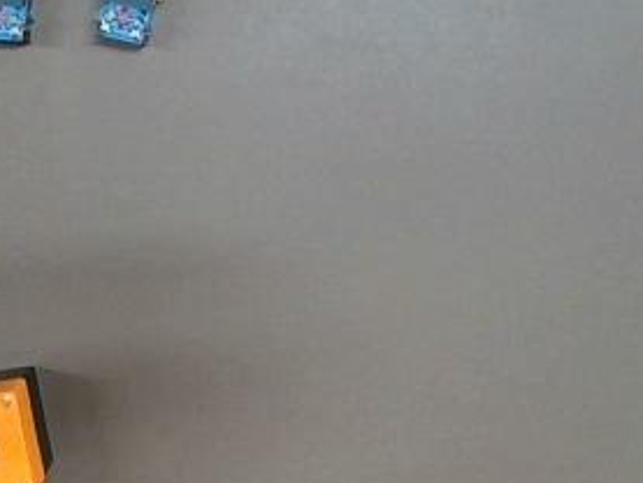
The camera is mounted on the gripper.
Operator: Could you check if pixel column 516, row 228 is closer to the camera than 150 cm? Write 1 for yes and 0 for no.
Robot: 1
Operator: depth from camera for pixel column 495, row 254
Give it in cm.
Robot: 67.0 cm
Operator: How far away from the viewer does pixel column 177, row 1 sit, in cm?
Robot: 62.2 cm
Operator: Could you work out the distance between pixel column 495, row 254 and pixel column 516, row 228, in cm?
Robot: 2.4 cm
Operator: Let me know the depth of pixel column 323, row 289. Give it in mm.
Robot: 663 mm
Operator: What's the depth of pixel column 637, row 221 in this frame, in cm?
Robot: 67.5 cm
